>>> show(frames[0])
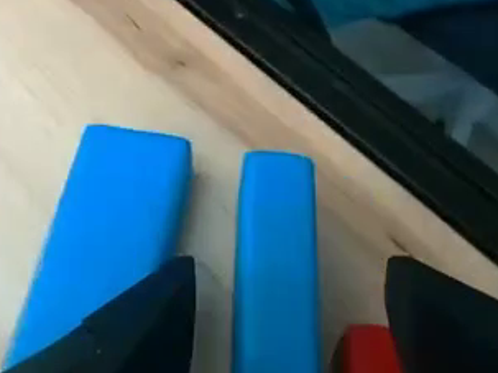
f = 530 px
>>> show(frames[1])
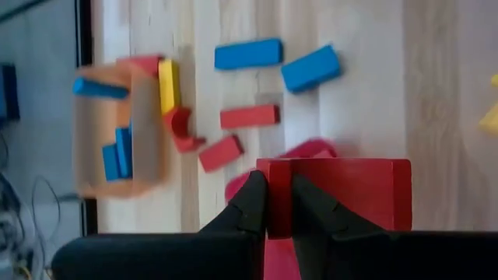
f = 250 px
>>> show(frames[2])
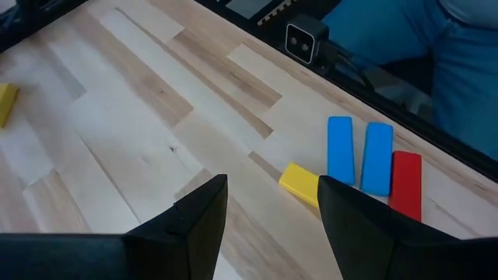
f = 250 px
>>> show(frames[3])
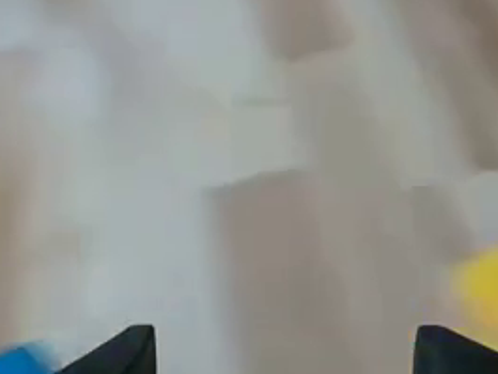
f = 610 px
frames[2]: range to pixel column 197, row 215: 6.8 cm
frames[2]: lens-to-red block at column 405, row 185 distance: 23.3 cm
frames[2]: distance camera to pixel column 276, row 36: 36.5 cm
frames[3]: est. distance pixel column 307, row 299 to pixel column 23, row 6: 28.2 cm
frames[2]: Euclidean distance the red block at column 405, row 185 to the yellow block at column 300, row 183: 9.7 cm
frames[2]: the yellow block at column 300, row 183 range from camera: 24.8 cm
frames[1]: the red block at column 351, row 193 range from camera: 10.5 cm
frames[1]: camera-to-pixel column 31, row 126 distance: 208.5 cm
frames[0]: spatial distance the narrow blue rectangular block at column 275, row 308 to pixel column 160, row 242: 2.5 cm
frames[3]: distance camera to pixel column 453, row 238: 24.8 cm
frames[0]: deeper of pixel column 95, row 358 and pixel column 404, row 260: pixel column 404, row 260
